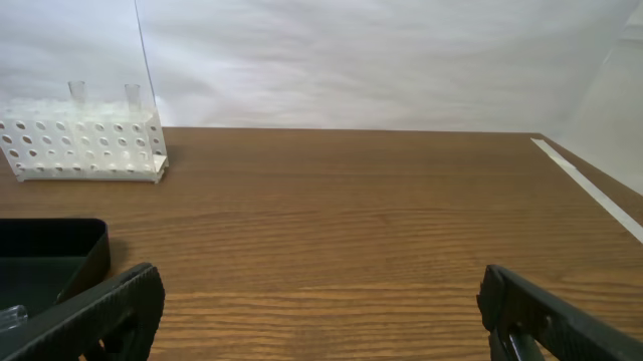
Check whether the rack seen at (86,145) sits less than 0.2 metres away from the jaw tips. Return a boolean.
false
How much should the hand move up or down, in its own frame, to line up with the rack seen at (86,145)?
down: 0.081 metres
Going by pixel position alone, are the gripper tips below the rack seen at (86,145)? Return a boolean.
true
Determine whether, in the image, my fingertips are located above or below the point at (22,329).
above
